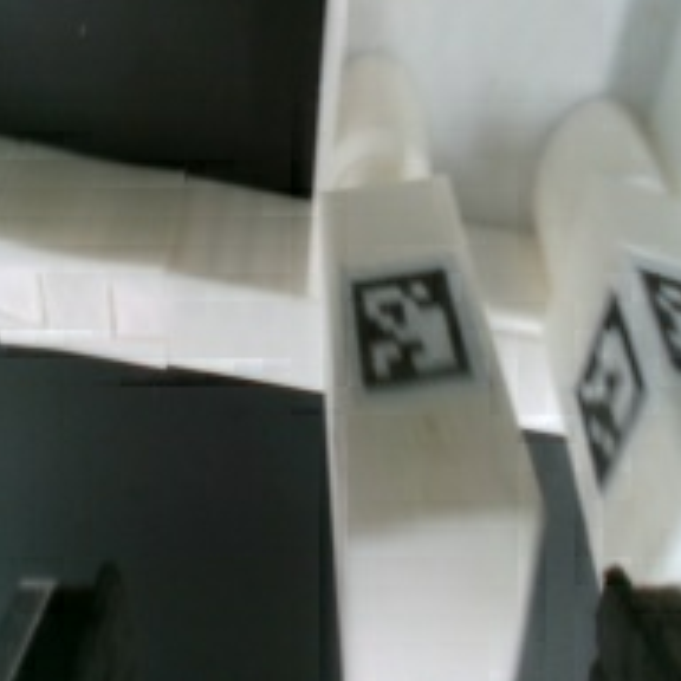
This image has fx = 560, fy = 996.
**What's the additional depth of the surface at (448, 136) compared with the surface at (647, 413)?
[A] 5.4 centimeters
[B] 3.2 centimeters
[C] 1.1 centimeters
[D] 1.9 centimeters**
[A]

**What's the camera depth reading for the surface at (264, 40)?
[A] 17.0 centimeters
[B] 24.5 centimeters**
[A]

**Quick one: depth of the surface at (576, 462)?
[A] 15.1 centimeters
[B] 27.7 centimeters**
[A]

**From this vantage point, how far off is the surface at (211, 657)?
[A] 8.4 centimeters
[B] 15.5 centimeters
[C] 52.9 centimeters
[D] 28.6 centimeters**
[D]

